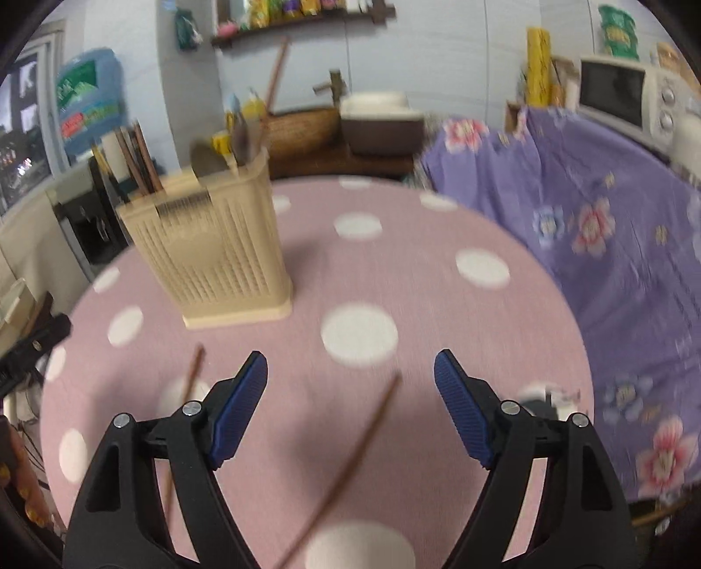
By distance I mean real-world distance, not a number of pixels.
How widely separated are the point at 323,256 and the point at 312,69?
3.278 ft

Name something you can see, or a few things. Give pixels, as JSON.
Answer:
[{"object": "purple floral cloth", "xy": [605, 245]}, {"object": "white microwave", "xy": [631, 94]}, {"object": "yellow roll", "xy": [538, 66]}]

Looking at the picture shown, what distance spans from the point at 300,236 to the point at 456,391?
35.5 centimetres

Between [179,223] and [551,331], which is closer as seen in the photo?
[179,223]

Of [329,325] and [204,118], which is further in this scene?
[204,118]

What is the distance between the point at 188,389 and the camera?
209 millimetres

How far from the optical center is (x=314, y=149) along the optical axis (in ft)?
2.50

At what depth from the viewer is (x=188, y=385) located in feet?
0.69

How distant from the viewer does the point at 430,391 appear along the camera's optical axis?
0.21m

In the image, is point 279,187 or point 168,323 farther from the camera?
point 279,187

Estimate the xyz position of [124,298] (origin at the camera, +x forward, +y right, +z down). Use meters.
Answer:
(0.321, -0.367, 0.026)

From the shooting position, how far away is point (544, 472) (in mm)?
129

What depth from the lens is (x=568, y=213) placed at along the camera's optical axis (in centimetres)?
57.4

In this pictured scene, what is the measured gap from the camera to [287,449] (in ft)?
0.57

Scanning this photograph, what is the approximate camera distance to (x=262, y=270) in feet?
0.78

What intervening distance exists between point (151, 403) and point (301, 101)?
118.1cm

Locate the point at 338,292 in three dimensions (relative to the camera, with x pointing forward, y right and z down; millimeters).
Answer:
(304, -14, 11)

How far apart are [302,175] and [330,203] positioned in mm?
299
